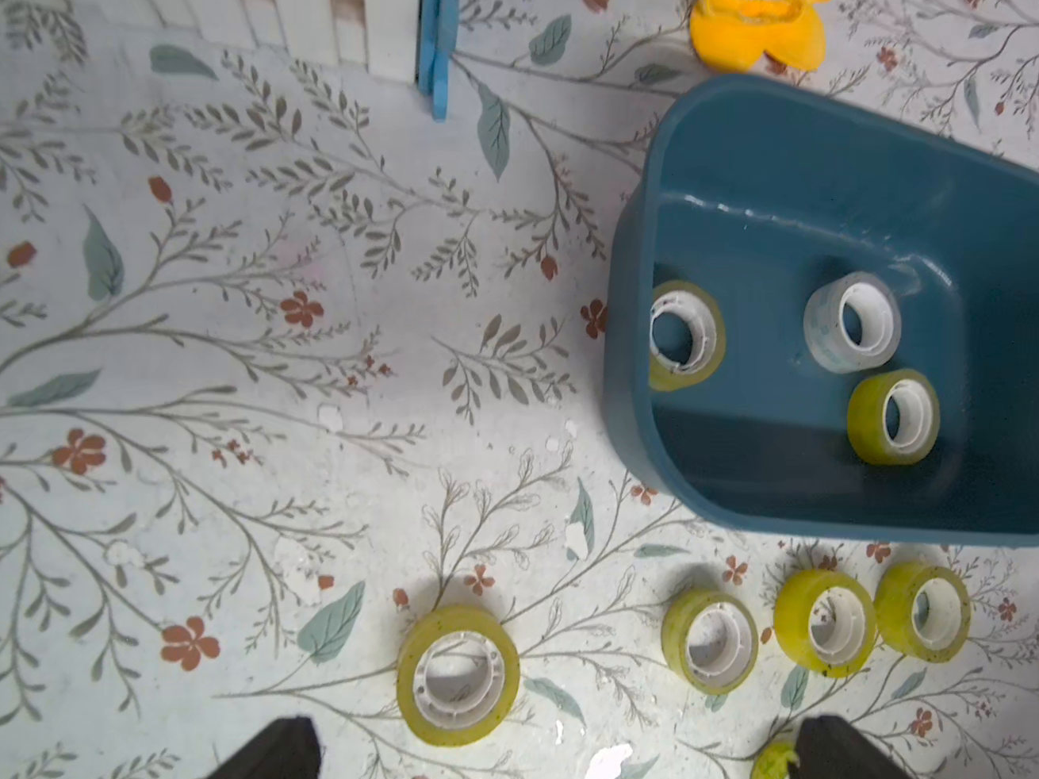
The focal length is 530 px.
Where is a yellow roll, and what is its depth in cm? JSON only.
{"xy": [833, 654], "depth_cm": 27.5}
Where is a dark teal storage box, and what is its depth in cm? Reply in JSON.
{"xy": [791, 192], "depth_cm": 27.0}
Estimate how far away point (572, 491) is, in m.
0.26
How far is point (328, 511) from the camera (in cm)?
22.3
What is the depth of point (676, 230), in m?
0.27
